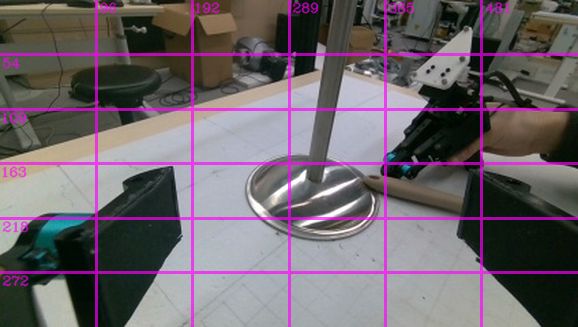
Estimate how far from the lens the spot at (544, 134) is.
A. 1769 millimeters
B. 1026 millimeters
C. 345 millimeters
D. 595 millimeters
C.
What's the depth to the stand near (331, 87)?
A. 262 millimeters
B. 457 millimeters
A.
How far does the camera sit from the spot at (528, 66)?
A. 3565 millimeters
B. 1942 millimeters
A.
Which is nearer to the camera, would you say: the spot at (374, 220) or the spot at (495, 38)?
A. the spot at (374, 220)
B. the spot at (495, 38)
A.
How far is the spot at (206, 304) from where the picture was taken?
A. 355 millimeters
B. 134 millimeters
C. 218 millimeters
C.
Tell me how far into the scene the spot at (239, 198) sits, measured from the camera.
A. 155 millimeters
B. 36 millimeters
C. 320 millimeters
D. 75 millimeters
C.
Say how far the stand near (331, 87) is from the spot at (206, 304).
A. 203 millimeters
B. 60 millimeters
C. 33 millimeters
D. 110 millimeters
A.
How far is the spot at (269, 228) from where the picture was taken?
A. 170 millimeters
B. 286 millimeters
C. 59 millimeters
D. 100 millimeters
B.
